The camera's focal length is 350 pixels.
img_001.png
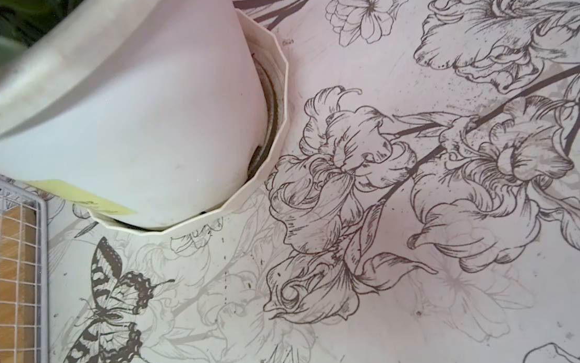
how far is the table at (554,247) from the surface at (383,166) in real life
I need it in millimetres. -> 93 millimetres
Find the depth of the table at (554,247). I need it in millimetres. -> 175 millimetres
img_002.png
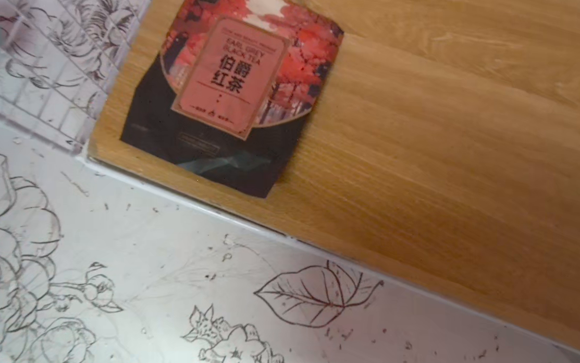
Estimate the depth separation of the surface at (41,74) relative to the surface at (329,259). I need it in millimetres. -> 26 millimetres
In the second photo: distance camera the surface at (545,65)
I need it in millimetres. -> 167 millimetres
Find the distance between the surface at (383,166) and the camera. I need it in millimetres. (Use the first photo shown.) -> 212 millimetres
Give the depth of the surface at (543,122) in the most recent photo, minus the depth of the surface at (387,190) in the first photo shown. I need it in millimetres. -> -46 millimetres
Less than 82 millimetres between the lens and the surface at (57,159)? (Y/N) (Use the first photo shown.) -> N
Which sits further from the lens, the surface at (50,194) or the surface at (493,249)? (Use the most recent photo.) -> the surface at (50,194)
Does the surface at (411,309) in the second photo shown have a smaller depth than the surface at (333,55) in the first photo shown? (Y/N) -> Y
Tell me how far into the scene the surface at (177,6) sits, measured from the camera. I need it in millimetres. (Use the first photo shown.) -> 122 millimetres
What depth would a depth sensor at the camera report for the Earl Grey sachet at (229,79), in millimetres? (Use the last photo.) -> 163 millimetres
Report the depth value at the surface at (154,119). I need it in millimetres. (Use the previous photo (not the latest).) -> 139 millimetres
